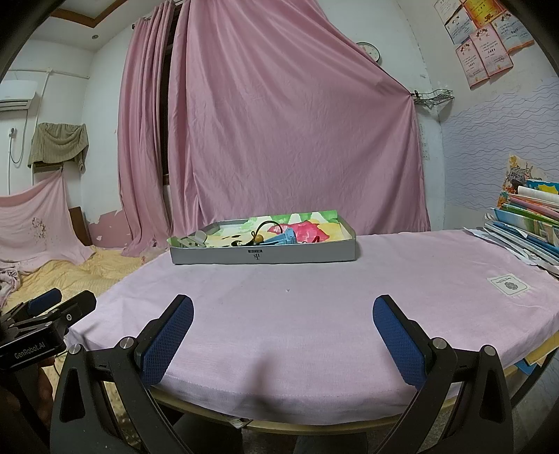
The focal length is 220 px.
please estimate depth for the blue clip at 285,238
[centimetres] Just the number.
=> 36.8
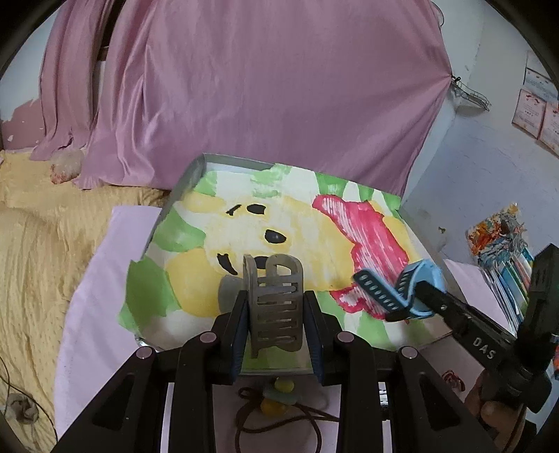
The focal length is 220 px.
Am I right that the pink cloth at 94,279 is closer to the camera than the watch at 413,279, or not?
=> Yes.
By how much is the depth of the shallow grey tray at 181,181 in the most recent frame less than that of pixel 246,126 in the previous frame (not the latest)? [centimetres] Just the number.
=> 93.1
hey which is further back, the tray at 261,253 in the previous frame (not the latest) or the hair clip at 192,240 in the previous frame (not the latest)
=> hair clip
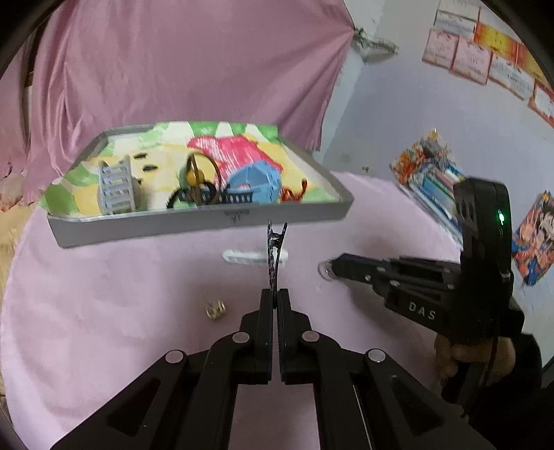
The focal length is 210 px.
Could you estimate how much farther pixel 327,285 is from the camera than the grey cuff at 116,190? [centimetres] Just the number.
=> 5.6
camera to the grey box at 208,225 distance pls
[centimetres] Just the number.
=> 18.7
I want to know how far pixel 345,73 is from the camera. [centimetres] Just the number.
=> 98.7
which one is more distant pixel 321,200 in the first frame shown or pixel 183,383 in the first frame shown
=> pixel 321,200 in the first frame shown
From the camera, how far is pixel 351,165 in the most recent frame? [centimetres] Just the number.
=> 127.7
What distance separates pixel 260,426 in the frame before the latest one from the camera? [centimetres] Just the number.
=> 9.6
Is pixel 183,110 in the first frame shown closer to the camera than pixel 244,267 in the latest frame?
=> No.
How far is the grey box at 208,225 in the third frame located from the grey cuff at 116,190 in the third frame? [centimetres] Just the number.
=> 9.0
